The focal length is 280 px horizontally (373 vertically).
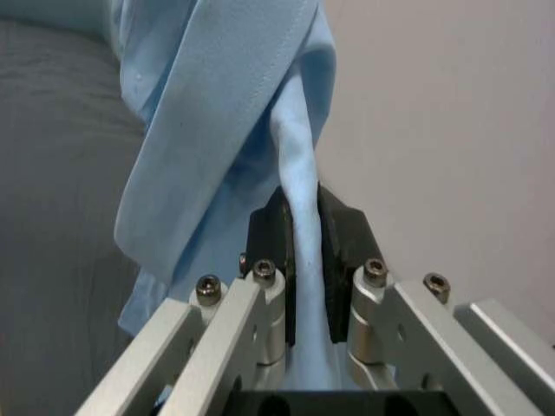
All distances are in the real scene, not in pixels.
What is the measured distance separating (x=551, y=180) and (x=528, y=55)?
173 millimetres

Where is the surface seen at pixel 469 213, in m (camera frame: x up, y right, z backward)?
(-0.006, 0.405, -0.581)

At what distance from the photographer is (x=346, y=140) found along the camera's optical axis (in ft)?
2.40

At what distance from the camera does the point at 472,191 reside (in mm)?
574

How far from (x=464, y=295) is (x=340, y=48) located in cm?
52.3

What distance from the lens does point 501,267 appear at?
21.96 inches

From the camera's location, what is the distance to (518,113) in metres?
0.51

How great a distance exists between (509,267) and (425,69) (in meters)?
0.34

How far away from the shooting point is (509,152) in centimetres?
52.9

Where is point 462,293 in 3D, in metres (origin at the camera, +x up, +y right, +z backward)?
(-0.136, 0.407, -0.606)

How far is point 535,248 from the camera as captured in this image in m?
0.52

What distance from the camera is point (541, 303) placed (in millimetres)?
526

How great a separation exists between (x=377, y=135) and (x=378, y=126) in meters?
0.02

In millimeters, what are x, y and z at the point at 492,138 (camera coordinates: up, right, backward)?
(105, 423, -543)

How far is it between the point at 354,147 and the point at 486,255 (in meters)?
0.33

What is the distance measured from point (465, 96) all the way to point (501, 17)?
0.365ft

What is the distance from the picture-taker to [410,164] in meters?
0.64

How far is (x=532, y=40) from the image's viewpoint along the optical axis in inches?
19.33
